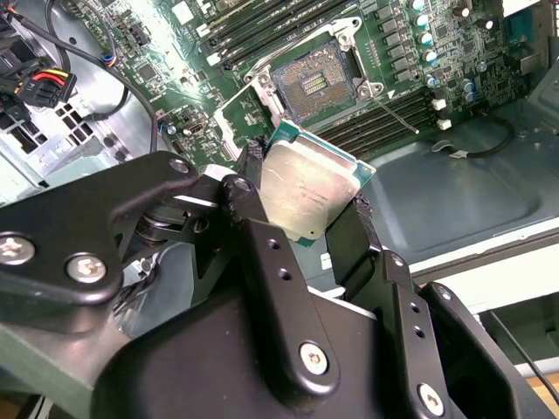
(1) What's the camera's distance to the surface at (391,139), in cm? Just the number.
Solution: 32
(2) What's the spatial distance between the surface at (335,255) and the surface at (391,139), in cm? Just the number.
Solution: 21
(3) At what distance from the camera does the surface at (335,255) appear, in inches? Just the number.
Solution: 6
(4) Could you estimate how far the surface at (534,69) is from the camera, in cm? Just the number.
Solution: 26
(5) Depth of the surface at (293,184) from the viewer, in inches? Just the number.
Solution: 6
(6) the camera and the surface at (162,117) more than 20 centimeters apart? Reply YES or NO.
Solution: YES.
